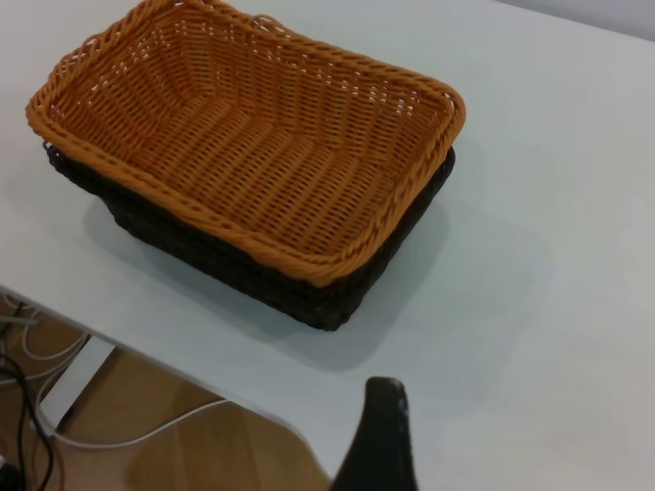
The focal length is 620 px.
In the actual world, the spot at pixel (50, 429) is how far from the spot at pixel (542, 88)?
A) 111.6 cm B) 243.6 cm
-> A) 111.6 cm
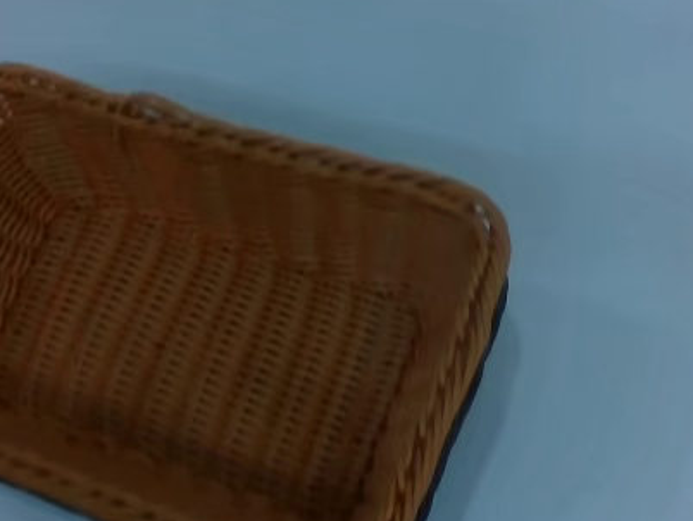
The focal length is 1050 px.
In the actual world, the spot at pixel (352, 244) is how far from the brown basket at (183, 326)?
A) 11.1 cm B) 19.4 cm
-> A) 11.1 cm
